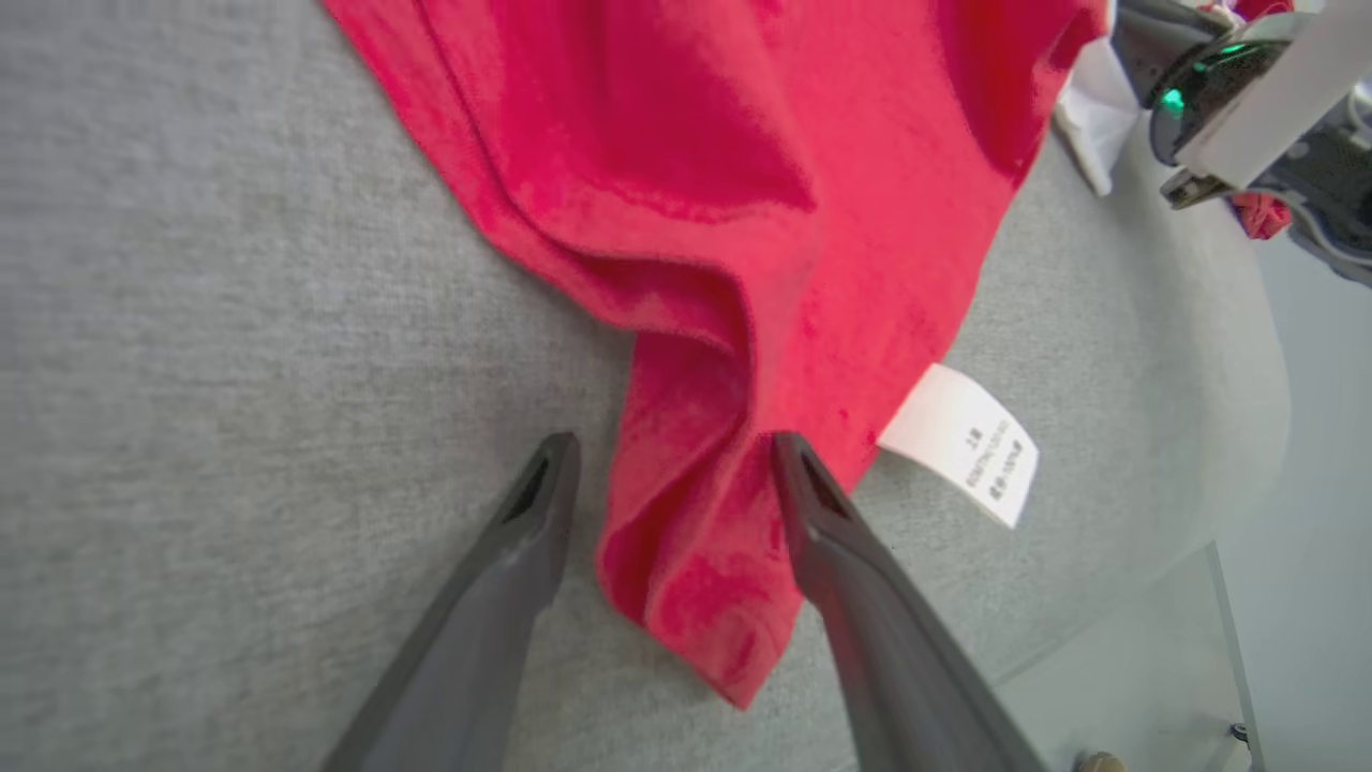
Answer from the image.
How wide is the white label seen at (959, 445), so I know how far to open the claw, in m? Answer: Maybe 0.032 metres.
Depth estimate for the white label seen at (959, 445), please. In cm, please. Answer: 10.8 centimetres, roughly.
